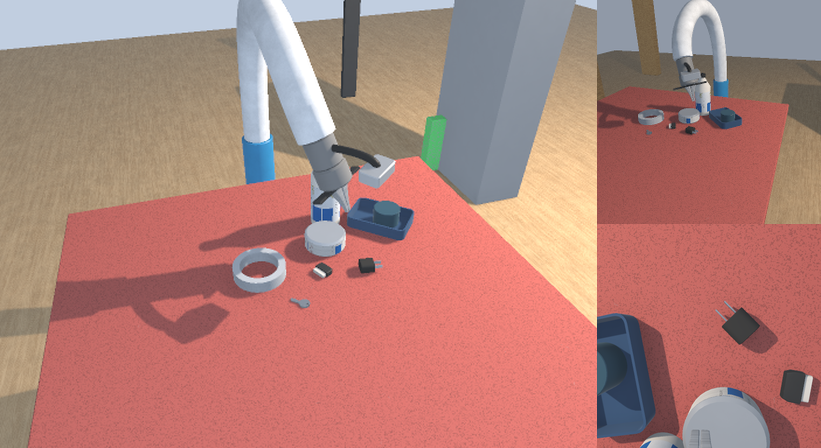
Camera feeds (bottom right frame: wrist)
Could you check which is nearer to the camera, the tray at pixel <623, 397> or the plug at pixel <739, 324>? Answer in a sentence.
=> In the depth comparison of the tray at pixel <623, 397> and the plug at pixel <739, 324>, the closer one is the plug.
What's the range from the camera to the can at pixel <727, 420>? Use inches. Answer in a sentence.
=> From the lens, the can at pixel <727, 420> is about 6.6 in away.
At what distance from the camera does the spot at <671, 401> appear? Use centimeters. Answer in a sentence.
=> Along the camera's viewing axis, the spot at <671, 401> is 21.0 cm out.
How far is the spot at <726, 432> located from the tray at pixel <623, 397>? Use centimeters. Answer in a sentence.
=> The spot at <726, 432> and the tray at pixel <623, 397> sit about 12.9 cm from each other.
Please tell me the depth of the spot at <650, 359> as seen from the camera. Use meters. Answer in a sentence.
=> The spot at <650, 359> is at a depth of 0.210 m.
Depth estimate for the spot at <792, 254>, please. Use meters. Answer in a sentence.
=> Relative to the camera, the spot at <792, 254> sits at a depth of 0.191 m.
